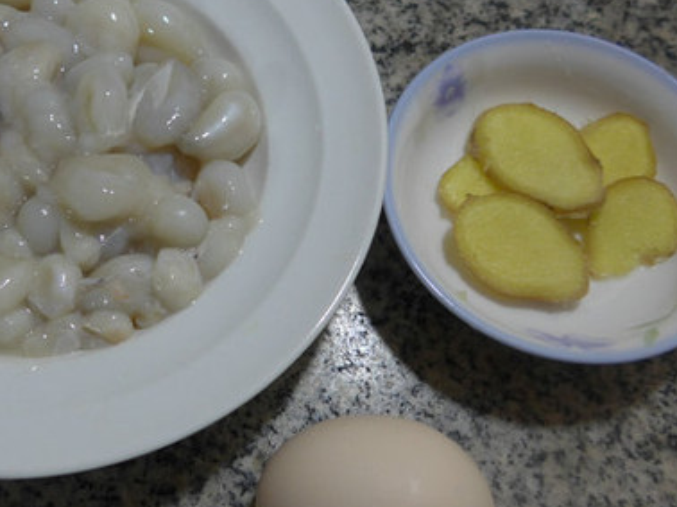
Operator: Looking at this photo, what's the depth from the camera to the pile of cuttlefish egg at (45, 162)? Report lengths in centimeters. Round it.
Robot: Somewhere near 30cm.
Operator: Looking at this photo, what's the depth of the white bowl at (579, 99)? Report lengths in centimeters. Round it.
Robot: Somewhere near 34cm.
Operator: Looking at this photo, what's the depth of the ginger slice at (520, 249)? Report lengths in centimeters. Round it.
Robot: Somewhere near 31cm.
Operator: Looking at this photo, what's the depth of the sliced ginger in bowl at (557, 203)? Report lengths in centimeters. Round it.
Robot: Somewhere near 31cm.
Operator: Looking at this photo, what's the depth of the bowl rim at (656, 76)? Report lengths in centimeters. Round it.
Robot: Somewhere near 33cm.
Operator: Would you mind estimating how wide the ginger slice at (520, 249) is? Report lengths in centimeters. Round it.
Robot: Close to 3cm.
